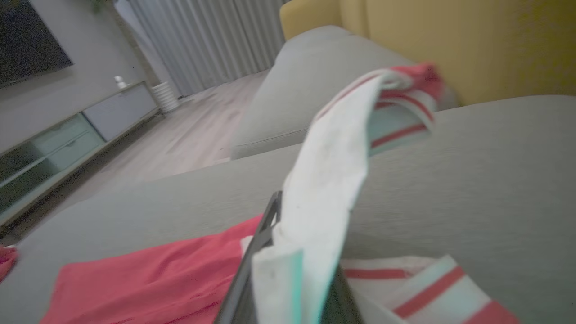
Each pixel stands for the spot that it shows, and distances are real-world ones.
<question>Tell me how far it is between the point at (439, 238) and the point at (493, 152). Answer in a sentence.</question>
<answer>The Euclidean distance from the point at (439, 238) to the point at (493, 152) measures 13.0 cm.</answer>
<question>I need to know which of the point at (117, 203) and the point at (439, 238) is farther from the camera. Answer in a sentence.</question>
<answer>Seen from the camera, of the point at (117, 203) and the point at (439, 238) the further one is the point at (117, 203).</answer>
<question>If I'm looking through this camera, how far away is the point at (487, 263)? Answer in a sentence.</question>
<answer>The distance from the camera to the point at (487, 263) is 14.3 cm.</answer>
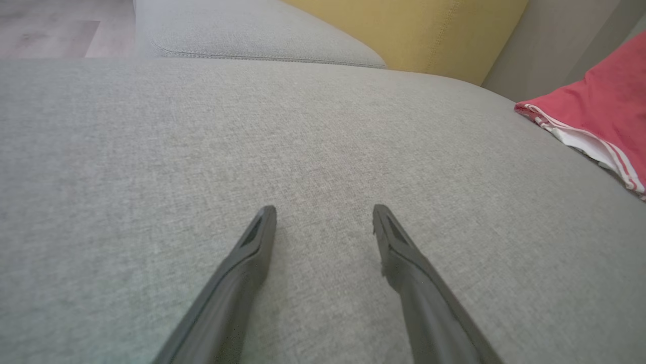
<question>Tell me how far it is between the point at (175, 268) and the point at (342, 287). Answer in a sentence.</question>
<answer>The Euclidean distance from the point at (175, 268) to the point at (342, 287) measures 6.3 cm.</answer>
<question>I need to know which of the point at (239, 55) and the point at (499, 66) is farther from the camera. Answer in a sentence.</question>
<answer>Seen from the camera, of the point at (239, 55) and the point at (499, 66) the further one is the point at (499, 66).</answer>
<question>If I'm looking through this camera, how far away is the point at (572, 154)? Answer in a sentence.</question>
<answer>The distance from the camera to the point at (572, 154) is 27.8 cm.</answer>
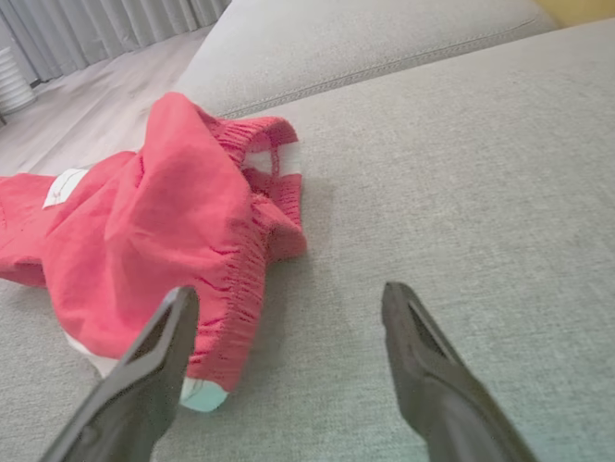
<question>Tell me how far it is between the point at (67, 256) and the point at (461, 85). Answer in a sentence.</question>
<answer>The Euclidean distance from the point at (67, 256) to the point at (461, 85) measures 27.9 cm.</answer>
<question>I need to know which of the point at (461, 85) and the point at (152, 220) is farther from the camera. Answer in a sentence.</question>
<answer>Seen from the camera, of the point at (461, 85) and the point at (152, 220) the further one is the point at (461, 85).</answer>
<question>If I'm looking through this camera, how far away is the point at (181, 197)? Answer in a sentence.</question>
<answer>The distance from the camera to the point at (181, 197) is 16.3 cm.</answer>
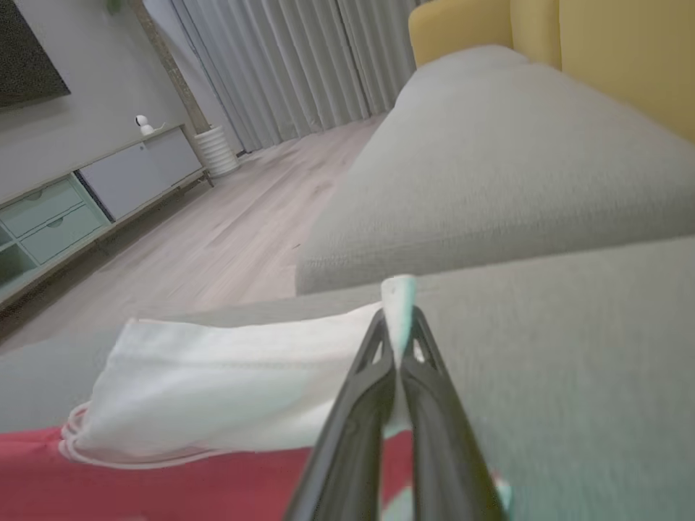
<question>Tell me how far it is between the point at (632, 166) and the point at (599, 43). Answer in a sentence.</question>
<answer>The Euclidean distance from the point at (632, 166) to the point at (599, 43) measures 57.5 cm.</answer>
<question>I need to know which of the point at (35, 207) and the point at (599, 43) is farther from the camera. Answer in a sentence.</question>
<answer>Seen from the camera, of the point at (35, 207) and the point at (599, 43) the further one is the point at (35, 207).</answer>
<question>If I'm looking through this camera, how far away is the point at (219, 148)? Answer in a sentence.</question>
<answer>The distance from the camera to the point at (219, 148) is 321.3 cm.</answer>
